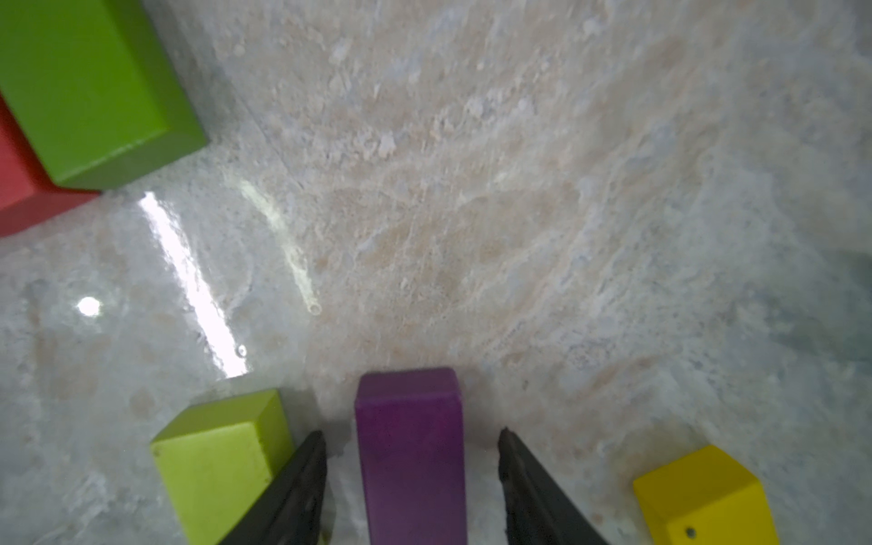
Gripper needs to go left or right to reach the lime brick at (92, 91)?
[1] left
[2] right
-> 1
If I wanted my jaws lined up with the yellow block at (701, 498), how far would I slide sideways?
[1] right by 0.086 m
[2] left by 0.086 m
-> 1
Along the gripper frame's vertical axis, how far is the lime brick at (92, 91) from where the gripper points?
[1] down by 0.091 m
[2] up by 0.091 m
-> 2
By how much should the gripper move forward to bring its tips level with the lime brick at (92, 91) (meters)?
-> 0.010 m
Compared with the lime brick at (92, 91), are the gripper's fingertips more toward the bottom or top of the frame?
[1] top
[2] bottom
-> 2
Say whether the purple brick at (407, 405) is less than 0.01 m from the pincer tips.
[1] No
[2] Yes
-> 1
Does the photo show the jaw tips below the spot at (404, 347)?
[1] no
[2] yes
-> 2
